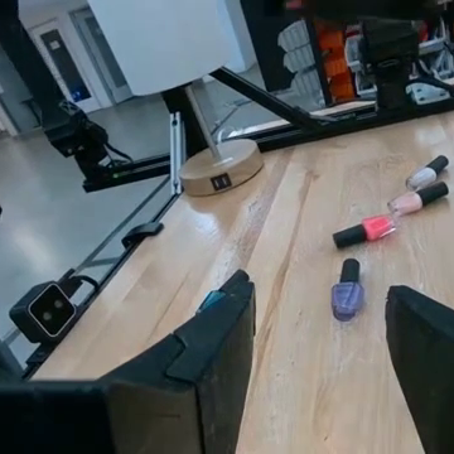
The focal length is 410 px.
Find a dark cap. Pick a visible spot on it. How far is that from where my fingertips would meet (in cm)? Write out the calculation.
Where the fingertips would meet: pixel (317, 299), depth ~ 10.9 cm
Dark cap: pixel (349, 237), depth ~ 40.0 cm
Ahead = object depth - fingertip depth = 40.0 - 10.9 = 29.1 cm
Right of the fingertips ~ 6.0 cm
Down from the fingertips ~ -1.1 cm
Straight-line distance = sqrt(ahead**2 + right**2 + down**2) = sqrt(29.1**2 + 6.0**2 + (-1.1)**2) = 29.7 cm
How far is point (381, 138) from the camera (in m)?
0.631
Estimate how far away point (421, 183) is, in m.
0.451
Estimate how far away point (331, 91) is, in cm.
264.2
